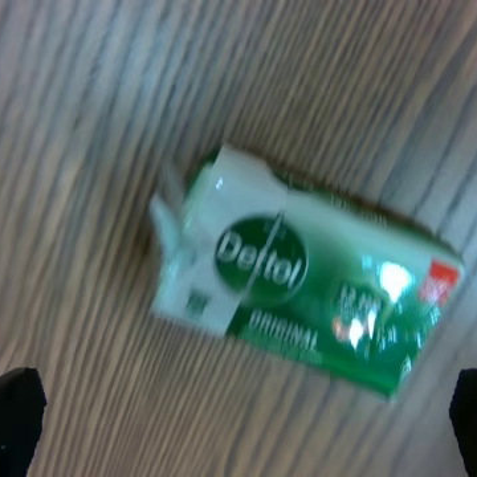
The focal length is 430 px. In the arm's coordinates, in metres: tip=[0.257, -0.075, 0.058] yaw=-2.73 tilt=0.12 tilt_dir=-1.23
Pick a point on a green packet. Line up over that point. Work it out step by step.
Green packet: pixel (302, 273)
Going straight down, the gripper lands at: (240, 309)
Offset right in the picture ~ 0.019 m
Offset up in the picture ~ 0.013 m
Picture right, in the arm's axes = (cos(yaw), sin(yaw)) = (cos(-2.73), sin(-2.73)) = (-0.916, -0.400)
Picture up, in the arm's axes = (-sin(yaw), cos(yaw)) = (0.400, -0.916)
Move = offset right * picture right + offset up * picture up = 0.019 * (-0.916, -0.400) + 0.013 * (0.400, -0.916) = (-0.012, -0.020) m
Goal = tip + move = (0.257, -0.075) + (-0.012, -0.020) = (0.245, -0.095) m
Length of the move = sqrt((-0.012)**2 + (-0.020)**2) = 0.023 m
Lined up before the move (within 0.02 m)? 0.023 >= 0.02, so no
